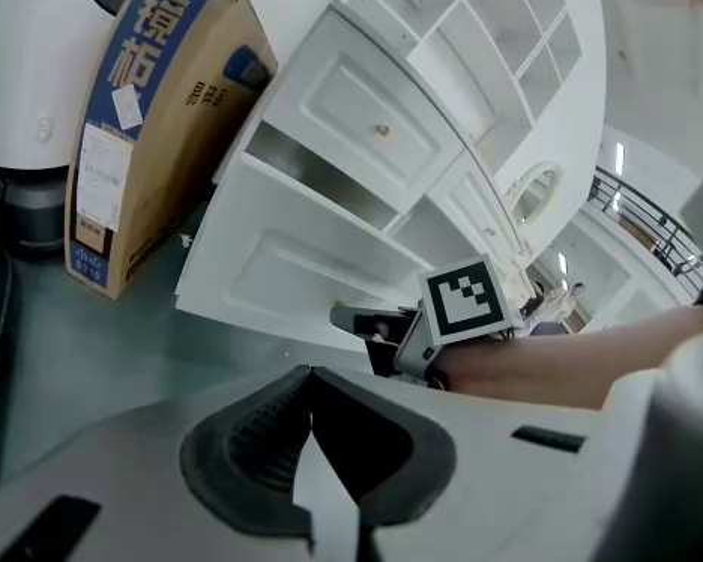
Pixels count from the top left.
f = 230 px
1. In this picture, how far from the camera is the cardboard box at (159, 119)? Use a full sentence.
The depth of the cardboard box at (159, 119) is 7.6 inches.
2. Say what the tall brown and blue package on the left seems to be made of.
It seems to be made of cardboard.
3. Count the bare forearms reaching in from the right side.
One
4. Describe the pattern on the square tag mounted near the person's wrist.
Black and white blocky marker pattern
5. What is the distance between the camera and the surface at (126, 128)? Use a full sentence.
Relative to the camera, the surface at (126, 128) sits at a depth of 7.0 inches.
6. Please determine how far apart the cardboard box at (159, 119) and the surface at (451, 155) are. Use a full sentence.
Going straight from the cardboard box at (159, 119) to the surface at (451, 155) covers 21.9 inches.
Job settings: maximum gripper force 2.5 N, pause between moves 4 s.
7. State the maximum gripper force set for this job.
2.5 N
